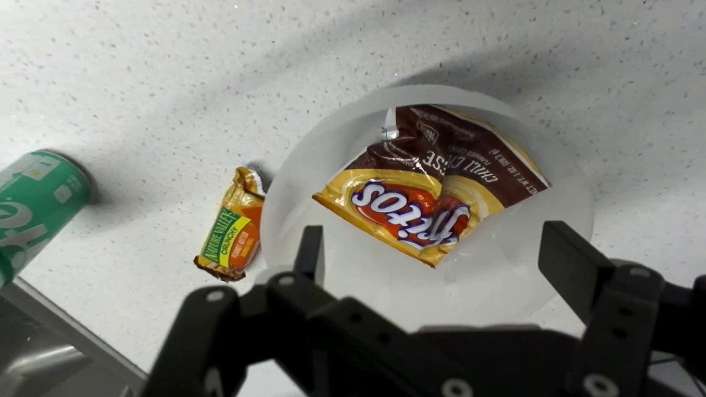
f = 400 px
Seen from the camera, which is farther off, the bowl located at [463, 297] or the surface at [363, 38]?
The bowl located at [463, 297] is further.
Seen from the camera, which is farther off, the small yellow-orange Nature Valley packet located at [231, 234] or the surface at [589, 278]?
The small yellow-orange Nature Valley packet located at [231, 234] is further.
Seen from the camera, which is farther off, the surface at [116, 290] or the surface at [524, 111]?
The surface at [116, 290] is further.
